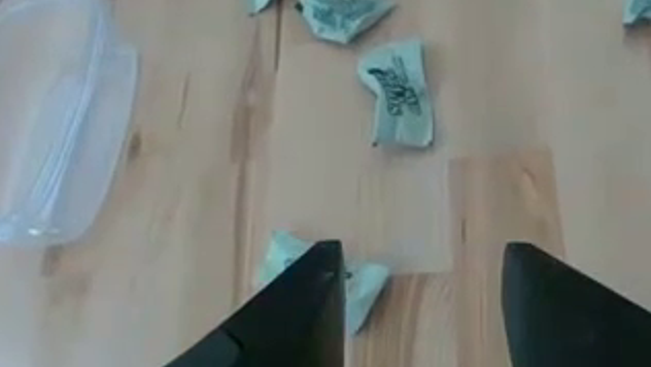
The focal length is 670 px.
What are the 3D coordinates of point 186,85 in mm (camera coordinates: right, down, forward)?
(-76, -54, 371)

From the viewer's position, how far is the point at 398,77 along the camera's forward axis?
1.002 feet

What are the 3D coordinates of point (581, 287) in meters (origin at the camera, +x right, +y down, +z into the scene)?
(0.033, 0.013, 0.085)

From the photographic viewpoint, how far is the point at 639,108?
0.859ft

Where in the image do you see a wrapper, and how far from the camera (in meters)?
(396, 97), 0.300 meters

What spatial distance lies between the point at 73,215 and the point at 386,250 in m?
0.180

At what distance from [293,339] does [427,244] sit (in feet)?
0.685

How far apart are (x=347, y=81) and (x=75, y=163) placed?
0.165 metres

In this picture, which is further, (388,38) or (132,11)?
(132,11)

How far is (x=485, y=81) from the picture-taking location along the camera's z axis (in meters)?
0.294

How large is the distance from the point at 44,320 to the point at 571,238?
0.842 feet

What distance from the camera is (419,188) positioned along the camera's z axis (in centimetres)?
28.7

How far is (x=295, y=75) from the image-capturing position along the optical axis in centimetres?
34.1

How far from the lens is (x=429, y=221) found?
0.917 feet

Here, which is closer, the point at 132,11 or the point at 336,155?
the point at 336,155

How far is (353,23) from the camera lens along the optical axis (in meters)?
0.328

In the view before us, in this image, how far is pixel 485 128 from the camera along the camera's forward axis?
285 millimetres

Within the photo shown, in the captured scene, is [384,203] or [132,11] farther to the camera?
[132,11]

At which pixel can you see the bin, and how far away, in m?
(29,116), 0.419 m
